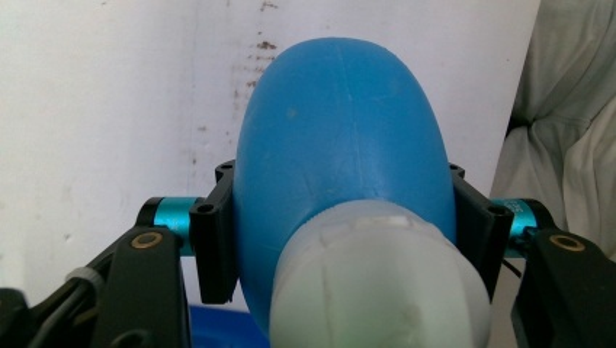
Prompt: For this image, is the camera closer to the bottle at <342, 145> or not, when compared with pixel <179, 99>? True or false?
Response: true

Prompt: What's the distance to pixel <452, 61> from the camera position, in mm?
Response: 290

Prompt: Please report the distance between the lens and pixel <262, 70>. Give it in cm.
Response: 28.3

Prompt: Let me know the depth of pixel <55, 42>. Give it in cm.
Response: 27.0

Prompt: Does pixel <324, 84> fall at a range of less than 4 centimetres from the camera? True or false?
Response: false

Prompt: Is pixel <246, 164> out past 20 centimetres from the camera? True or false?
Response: false

